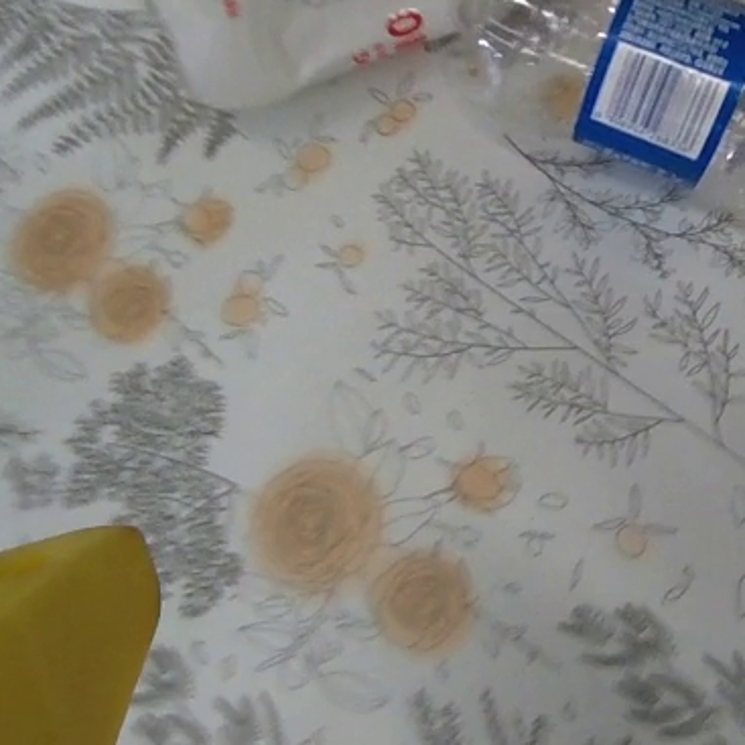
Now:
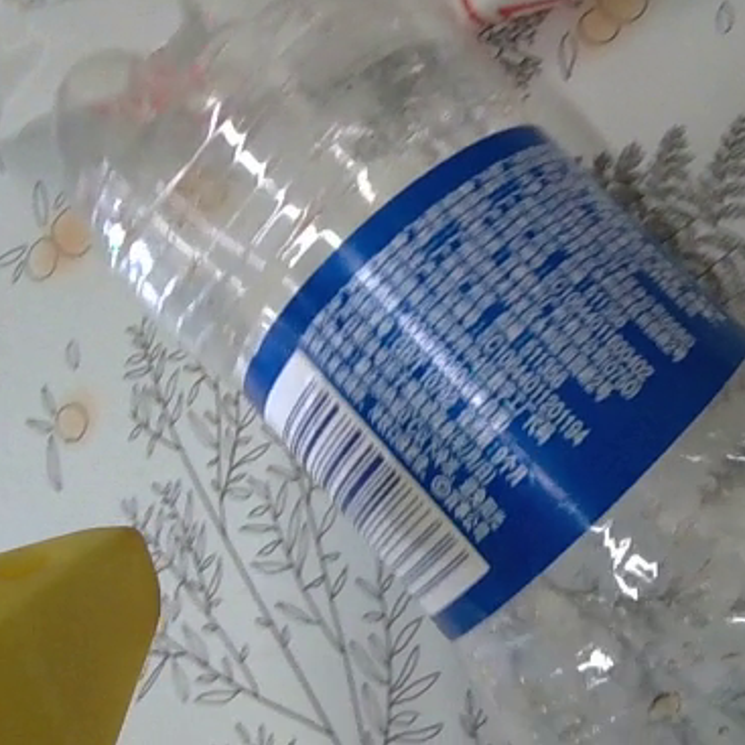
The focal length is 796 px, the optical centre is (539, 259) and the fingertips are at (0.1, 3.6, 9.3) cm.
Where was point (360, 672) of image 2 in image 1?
[582, 312]
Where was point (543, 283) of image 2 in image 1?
[688, 8]
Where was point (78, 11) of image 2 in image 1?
[345, 4]
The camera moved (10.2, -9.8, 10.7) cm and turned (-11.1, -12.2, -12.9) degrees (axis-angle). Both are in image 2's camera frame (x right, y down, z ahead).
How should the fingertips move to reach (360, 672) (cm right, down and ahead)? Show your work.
Match in image 1: (582, 312)
Lens distortion: small
Corrected for the turn = (582, 312) rotated by (11.1, 12.2, 12.9) degrees = (760, 185)
Shift in y = 185 − 672 = -487 px
Pixels from centre = 185 − 259 = -74 px
Depth = (focal length × move down − pixels from centre × move ahead) ÷ shift = (796 × (-9.8) − (-74) × 10.7) ÷ (-487) = (-7800.8 − (-791.8)) ÷ (-487) = -7009 ÷ (-487) = 14.4 cm
Right of the camera = (x − centre x) × depth ÷ focal length = (360 − 539) × 14.4 ÷ 796 = -3.2 cm
Down from the camera = (y − centre y) × depth ÷ focal length = (672 − 259) × 14.4 ÷ 796 = 7.5 cm
Offset = (right, down, depth) − fingertips = (-3.2, 7.5, 14.4) − (0.1, 3.6, 9.3) = (-3.3, 3.9, 5.1) cm
Would closing now pinch that exact spot? no
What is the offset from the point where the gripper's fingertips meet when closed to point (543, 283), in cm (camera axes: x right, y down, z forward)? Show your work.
Match in image 1: (688, 8)
Lens distortion: small
Corrected for the turn = (688, 8) rotated by (11.1, 12.2, 12.9) degrees = (977, -133)
Shift in x = 977 − 543 = 434 px
Pixels from centre = 977 − 539 = 438 px
Depth = (focal length × move right − pixels from centre × move ahead) ÷ shift = (796 × 10.2 − 438 × 10.7) ÷ 434 = (8119.2 − 4686.6) ÷ 434 = 3432.6 ÷ 434 = 7.9 cm
Right of the camera = (x − centre x) × depth ÷ focal length = (543 − 539) × 7.9 ÷ 796 = 0.0 cm
Down from the camera = (y − centre y) × depth ÷ focal length = (283 − 259) × 7.9 ÷ 796 = 0.2 cm
Offset = (right, down, depth) − fingertips = (0.0, 0.2, 7.9) − (0.1, 3.6, 9.3) = (-0.1, -3.4, -1.4) cm
Would closing now pinch that exact spot? no
